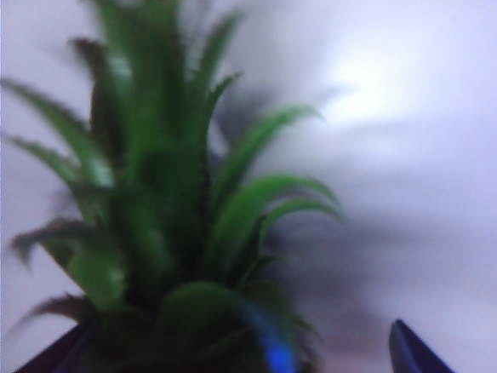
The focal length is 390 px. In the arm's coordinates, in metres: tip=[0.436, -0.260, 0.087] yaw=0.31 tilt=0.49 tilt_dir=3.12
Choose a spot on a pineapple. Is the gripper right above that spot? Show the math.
Pineapple: pixel (163, 253)
Going straight down, the gripper lands at: (325, 225)
Error right in the image ≈ -0.024 m
Error up in the image ≈ 0.013 m (as if seen from straight overhead; perspective puts the point's pixel below the landing spot)
Image right, in the arm's axes = (cos(yaw), sin(yaw)) = (cos(0.31), sin(0.31)) = (0.952, 0.305)
Image up, in the arm's axes = (-sin(yaw), cos(yaw)) = (-0.305, 0.952)
Move = error right · image right + error up · image up = -0.024 · (0.952, 0.305) + 0.013 · (-0.305, 0.952) = (-0.027, 0.005) m
Goal = tip + move = (0.436, -0.260) + (-0.027, 0.005) = (0.409, -0.255) m
Length of the move = √((-0.027)² + 0.005²) = 0.027 m
Lined up (within 0.02 m)? 0.027 ≥ 0.02, so no
